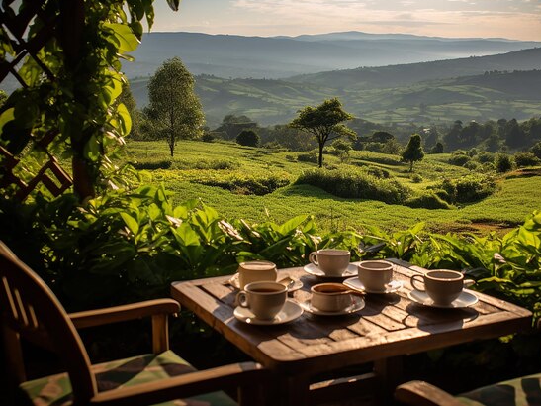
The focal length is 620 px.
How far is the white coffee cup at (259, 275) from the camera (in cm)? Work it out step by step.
Edges: (238, 275), (277, 275)
Real size ≈ 10.0 cm
Size in the image = 277 - 238 = 39 px
Depth = focal length * real size / size in the image = 620 * 10.0 / 39 = 159.0 cm
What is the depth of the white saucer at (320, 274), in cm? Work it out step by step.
Edges: (303, 270), (357, 270)
Real size ≈ 15.7 cm
Size in the image = 357 - 303 = 54 px
Depth = focal length * real size / size in the image = 620 * 15.7 / 54 = 180.3 cm
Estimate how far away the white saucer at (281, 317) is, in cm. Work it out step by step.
Edges: (235, 318), (303, 309)
Real size ≈ 15.6 cm
Size in the image = sqrt((303 - 235)^2 + (318 - 309)^2) = 69 px
Depth = focal length * real size / size in the image = 620 * 15.6 / 69 = 140.2 cm
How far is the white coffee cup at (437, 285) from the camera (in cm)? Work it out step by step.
Edges: (410, 284), (464, 284)
Real size ≈ 12.9 cm
Size in the image = 464 - 410 = 54 px
Depth = focal length * real size / size in the image = 620 * 12.9 / 54 = 148.1 cm
